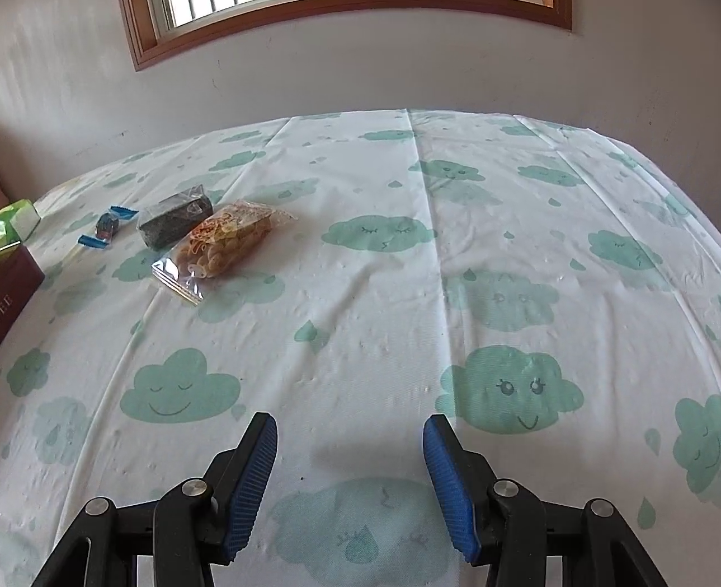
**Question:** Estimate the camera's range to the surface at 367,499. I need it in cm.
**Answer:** 10.7cm

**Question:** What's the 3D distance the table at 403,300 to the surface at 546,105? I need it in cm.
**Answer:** 115.7cm

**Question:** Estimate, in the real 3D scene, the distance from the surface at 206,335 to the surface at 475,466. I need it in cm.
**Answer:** 14.8cm

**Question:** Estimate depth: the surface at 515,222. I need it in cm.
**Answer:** 22.7cm

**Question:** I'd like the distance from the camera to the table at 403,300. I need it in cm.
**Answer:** 17.8cm

